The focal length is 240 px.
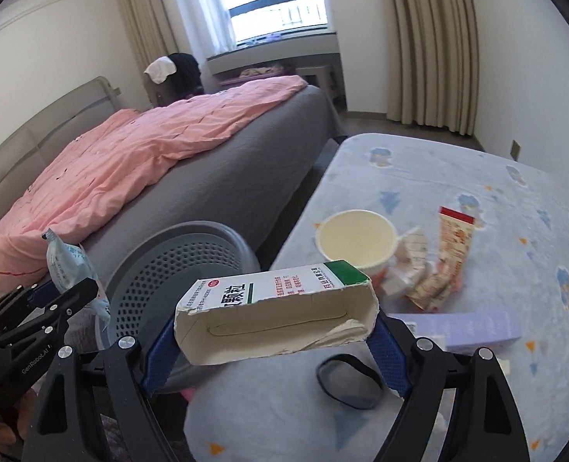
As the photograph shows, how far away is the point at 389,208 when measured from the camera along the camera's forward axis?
0.336 meters

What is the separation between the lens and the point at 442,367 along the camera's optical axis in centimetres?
5.3

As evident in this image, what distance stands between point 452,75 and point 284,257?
1764 mm

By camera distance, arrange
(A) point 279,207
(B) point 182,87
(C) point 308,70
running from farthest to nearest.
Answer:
(C) point 308,70 > (B) point 182,87 > (A) point 279,207

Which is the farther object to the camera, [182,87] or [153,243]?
[182,87]

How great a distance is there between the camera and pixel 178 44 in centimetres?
173.9

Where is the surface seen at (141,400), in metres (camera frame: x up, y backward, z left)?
(-0.045, -0.042, 0.037)

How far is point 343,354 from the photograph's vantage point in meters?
0.196

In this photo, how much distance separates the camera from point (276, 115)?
27.91 inches

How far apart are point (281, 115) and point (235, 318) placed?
0.754 metres

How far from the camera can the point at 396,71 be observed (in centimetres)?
126.2

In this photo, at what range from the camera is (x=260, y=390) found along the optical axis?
7.50 inches

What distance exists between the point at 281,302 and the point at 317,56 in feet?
7.483

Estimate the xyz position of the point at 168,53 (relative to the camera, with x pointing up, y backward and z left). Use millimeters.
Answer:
(1837, -1723, 1175)

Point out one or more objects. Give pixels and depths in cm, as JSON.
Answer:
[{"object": "opened carton", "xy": [276, 314], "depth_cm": 9.1}]

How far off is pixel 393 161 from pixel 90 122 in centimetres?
240.1

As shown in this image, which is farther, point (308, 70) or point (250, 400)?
point (308, 70)

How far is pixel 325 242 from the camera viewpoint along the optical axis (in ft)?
0.708
